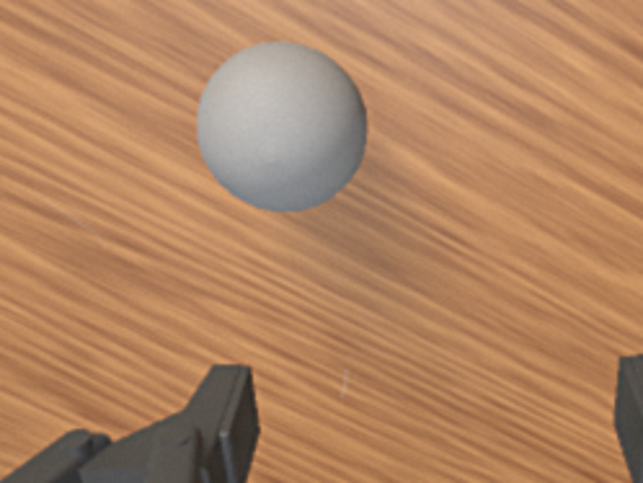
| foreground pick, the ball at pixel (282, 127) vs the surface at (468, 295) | the ball at pixel (282, 127) |
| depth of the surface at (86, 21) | 22.4 cm |
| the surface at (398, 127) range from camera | 22.7 cm |
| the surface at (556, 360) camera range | 25.6 cm |
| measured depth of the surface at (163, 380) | 27.4 cm |
